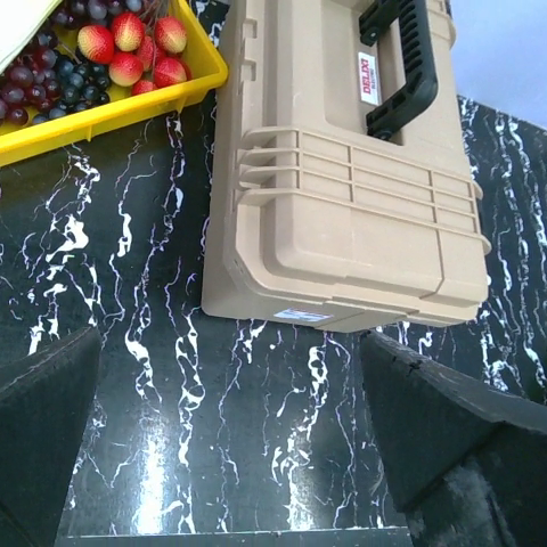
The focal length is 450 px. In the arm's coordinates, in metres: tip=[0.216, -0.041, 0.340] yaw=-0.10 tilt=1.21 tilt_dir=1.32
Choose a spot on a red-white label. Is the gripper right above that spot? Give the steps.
Red-white label: pixel (367, 62)
Going straight down, the gripper lands at: (109, 393)
Gap right in the picture ≈ 0.191 m
Gap up in the picture ≈ 0.308 m
Picture right, in the arm's axes = (cos(yaw), sin(yaw)) = (cos(-0.10), sin(-0.10)) = (0.995, -0.100)
Picture up, in the arm's axes = (-sin(yaw), cos(yaw)) = (0.100, 0.995)
Move = gap right * picture right + gap up * picture up = 0.191 * (0.995, -0.100) + 0.308 * (0.100, 0.995) = (0.221, 0.287) m
Target = tip + move = (0.216, -0.041) + (0.221, 0.287) = (0.437, 0.246) m
Length of the move = sqrt(0.221^2 + 0.287^2) = 0.362 m
Lined up (within 0.02 m)? 0.362 >= 0.02, so no
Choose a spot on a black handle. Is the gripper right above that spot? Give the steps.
Black handle: pixel (410, 101)
Going straight down, the gripper lands at: (109, 393)
Gap right in the picture ≈ 0.187 m
Gap up in the picture ≈ 0.220 m
Picture right, in the arm's axes = (cos(yaw), sin(yaw)) = (cos(-0.10), sin(-0.10)) = (0.995, -0.100)
Picture up, in the arm's axes = (-sin(yaw), cos(yaw)) = (0.100, 0.995)
Move = gap right * picture right + gap up * picture up = 0.187 * (0.995, -0.100) + 0.220 * (0.100, 0.995) = (0.208, 0.200) m
Target = tip + move = (0.216, -0.041) + (0.208, 0.200) = (0.424, 0.159) m
Length of the move = sqrt(0.208^2 + 0.200^2) = 0.289 m
Lined up (within 0.02 m)? 0.289 >= 0.02, so no
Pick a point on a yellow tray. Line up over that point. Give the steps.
Yellow tray: pixel (8, 145)
Going straight down, the gripper lands at: (109, 393)
Gap right in the picture ≈ -0.121 m
Gap up in the picture ≈ 0.219 m
Picture right, in the arm's axes = (cos(yaw), sin(yaw)) = (cos(-0.10), sin(-0.10)) = (0.995, -0.100)
Picture up, in the arm's axes = (-sin(yaw), cos(yaw)) = (0.100, 0.995)
Move = gap right * picture right + gap up * picture up = -0.121 * (0.995, -0.100) + 0.219 * (0.100, 0.995) = (-0.098, 0.230) m
Target = tip + move = (0.216, -0.041) + (-0.098, 0.230) = (0.118, 0.189) m
Length of the move = sqrt((-0.098)^2 + 0.230^2) = 0.250 m
Lined up before the move (within 0.02 m)? 0.250 >= 0.02, so no
